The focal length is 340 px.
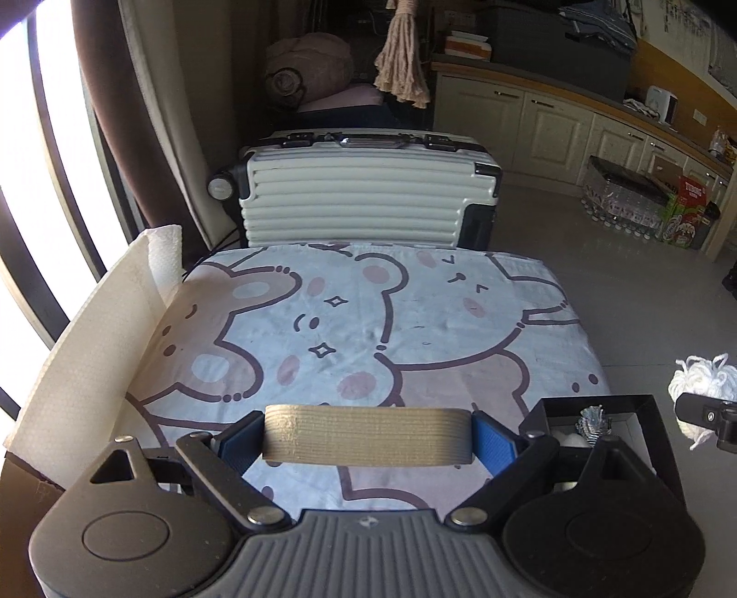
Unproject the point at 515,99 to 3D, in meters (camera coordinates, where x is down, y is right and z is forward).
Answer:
(-0.942, 0.590, 1.034)

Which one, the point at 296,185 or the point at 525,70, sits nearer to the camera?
the point at 296,185

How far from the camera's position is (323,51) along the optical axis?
594mm

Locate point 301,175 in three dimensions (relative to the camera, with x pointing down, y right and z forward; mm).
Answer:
(-274, -114, 539)

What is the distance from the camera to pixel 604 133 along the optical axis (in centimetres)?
105.4

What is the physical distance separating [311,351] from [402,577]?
1.421 feet

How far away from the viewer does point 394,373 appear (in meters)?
0.445

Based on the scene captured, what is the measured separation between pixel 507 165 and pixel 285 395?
53.79 inches

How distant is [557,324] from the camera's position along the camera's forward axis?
0.512 m

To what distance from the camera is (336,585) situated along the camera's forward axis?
43 mm

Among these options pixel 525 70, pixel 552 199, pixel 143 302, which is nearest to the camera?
pixel 143 302

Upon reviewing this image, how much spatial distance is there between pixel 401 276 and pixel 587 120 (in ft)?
4.252

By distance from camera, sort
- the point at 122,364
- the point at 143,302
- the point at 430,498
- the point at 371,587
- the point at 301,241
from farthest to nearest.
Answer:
the point at 301,241, the point at 143,302, the point at 122,364, the point at 430,498, the point at 371,587

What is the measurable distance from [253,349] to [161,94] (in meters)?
0.431

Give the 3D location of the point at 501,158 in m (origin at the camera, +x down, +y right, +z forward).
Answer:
(-0.754, 0.574, 1.244)

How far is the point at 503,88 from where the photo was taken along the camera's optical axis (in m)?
1.006

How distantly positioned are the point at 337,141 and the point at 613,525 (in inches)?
25.41

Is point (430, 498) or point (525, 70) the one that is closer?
point (430, 498)

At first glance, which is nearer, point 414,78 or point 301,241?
point 414,78

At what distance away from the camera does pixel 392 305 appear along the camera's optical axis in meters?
0.534

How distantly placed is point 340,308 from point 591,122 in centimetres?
143.3

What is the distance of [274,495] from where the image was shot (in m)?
0.334

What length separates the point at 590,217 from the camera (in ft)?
3.939
